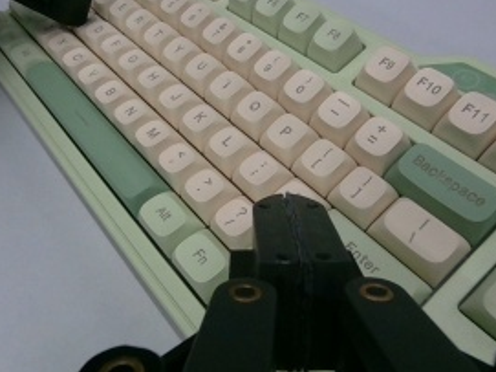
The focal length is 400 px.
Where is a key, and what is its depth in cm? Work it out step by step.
Location: (410, 233)
Edge pixels: (386, 210), (453, 267)
Apparent size = sqrt((453 - 386)^2 + (267 - 210)^2) = 88 px
True size ≈ 2.6 cm
Distance from the camera = focal length * true size / apparent size = 400 * 2.6 / 88 = 11.8 cm
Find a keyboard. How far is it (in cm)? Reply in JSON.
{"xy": [220, 98], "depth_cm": 17.1}
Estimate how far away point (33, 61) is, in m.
0.21
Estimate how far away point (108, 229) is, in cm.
15.8
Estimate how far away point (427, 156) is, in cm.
13.4
